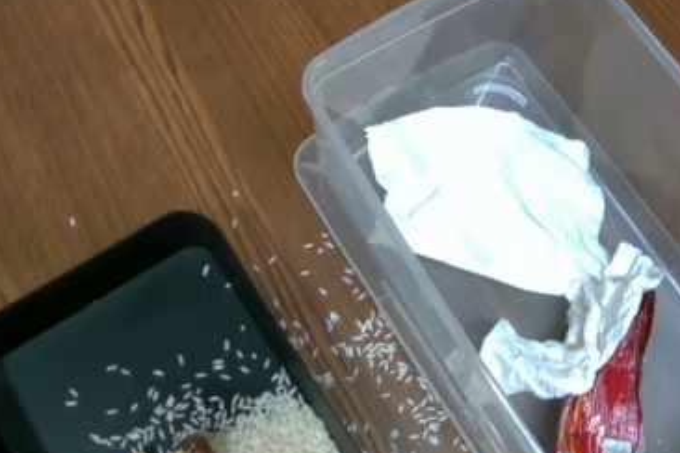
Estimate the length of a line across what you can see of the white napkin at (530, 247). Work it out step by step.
True span: about 19.3 cm
Opposite edges: (443, 108), (602, 363)
Apparent span = sqrt((602 - 443)^2 + (363 - 108)^2) = 301 px
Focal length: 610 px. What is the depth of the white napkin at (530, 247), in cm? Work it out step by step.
Depth = focal length * true span / apparent span = 610 * 19.3 / 301 = 39.1 cm
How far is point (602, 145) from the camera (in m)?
0.417
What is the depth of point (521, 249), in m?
0.386
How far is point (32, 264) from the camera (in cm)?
39.4
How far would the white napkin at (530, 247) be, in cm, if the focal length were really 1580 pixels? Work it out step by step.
Depth = focal length * true span / apparent span = 1580 * 19.3 / 301 = 101.3 cm
